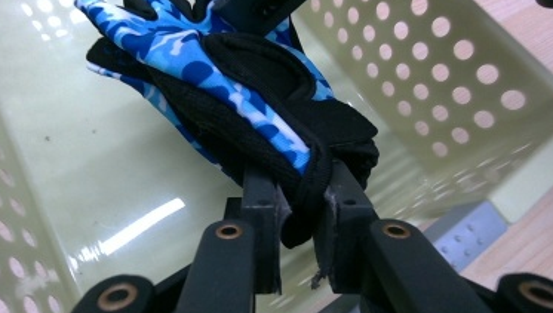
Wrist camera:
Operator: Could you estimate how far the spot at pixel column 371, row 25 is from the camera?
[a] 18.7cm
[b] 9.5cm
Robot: [a]
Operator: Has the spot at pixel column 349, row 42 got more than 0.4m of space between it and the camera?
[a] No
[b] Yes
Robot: [a]
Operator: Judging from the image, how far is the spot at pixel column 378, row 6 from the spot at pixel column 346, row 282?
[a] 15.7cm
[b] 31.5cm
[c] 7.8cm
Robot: [a]
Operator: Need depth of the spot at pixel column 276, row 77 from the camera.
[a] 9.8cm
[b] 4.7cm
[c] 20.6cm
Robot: [a]
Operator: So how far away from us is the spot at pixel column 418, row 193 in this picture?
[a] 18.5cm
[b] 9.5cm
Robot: [a]
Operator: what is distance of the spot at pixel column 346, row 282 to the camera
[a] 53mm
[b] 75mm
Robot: [b]
